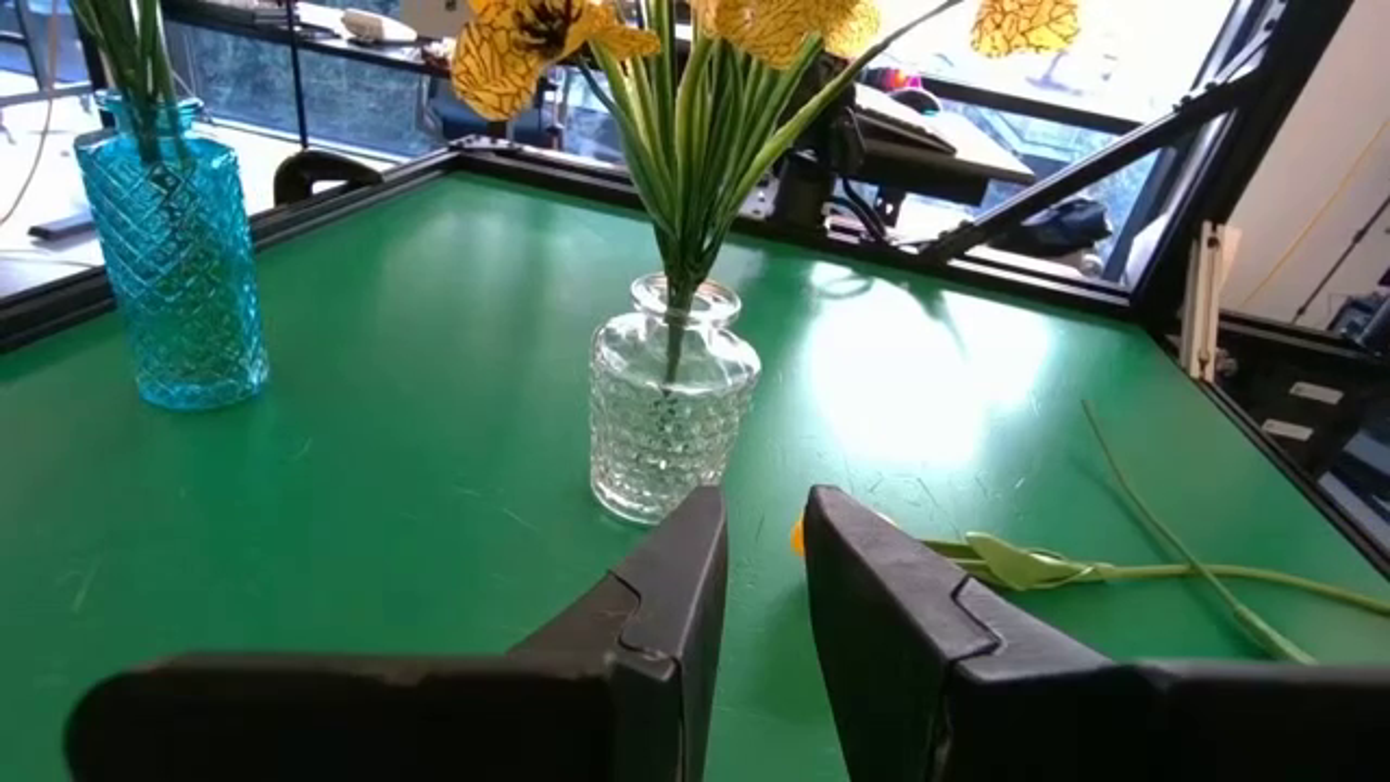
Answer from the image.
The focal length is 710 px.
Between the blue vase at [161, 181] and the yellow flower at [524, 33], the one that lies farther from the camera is the blue vase.
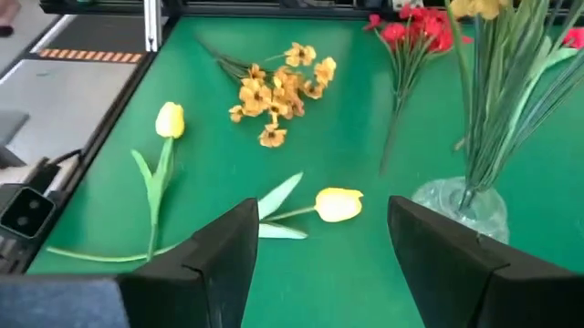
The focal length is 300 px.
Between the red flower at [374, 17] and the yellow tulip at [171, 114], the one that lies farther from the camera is the red flower.
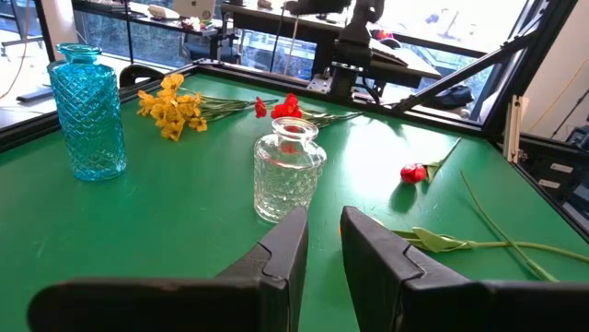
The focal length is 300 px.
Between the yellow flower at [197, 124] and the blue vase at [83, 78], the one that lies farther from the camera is the yellow flower.
